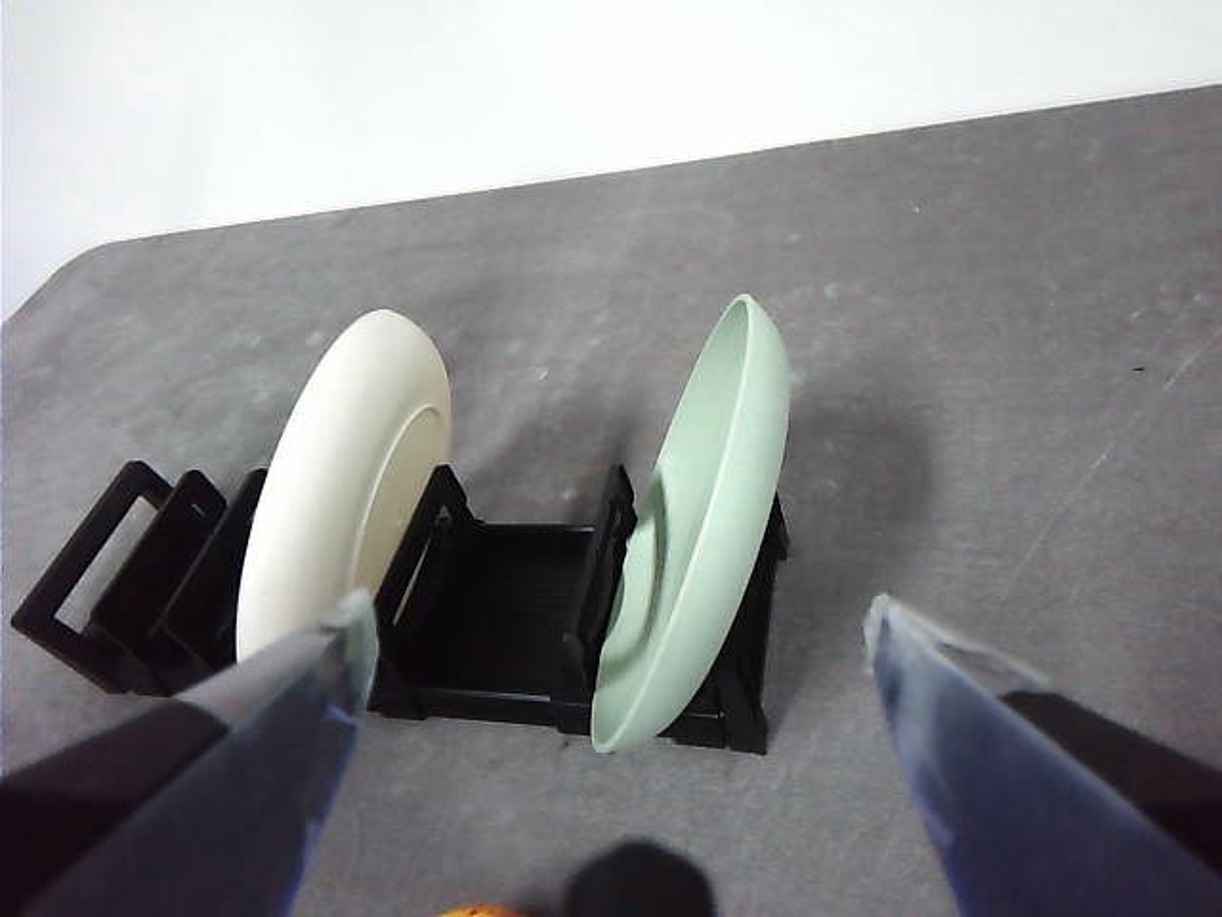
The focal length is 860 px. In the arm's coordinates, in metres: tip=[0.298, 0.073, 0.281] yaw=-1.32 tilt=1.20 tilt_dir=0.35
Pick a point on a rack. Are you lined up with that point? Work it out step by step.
Rack: pixel (497, 619)
Going straight down, the gripper lands: below the picture
Offset right in the picture ≈ -0.132 m
Offset up in the picture ≈ 0.206 m
Picture right, in the arm's axes = (cos(yaw), sin(yaw)) = (cos(-1.32), sin(-1.32)) = (0.248, -0.969)
Picture up, in the arm's axes = (-sin(yaw), cos(yaw)) = (0.969, 0.248)
Move = offset right × picture right + offset up × picture up = -0.132 × (0.248, -0.969) + 0.206 × (0.969, 0.248) = (0.167, 0.179) m
Goal = tip + move = (0.298, 0.073) + (0.167, 0.179) = (0.465, 0.252) m
Distance to move = √(0.167² + 0.179²) = 0.245 m
Lined up (within 0.02 m)? 0.245 ≥ 0.02, so no
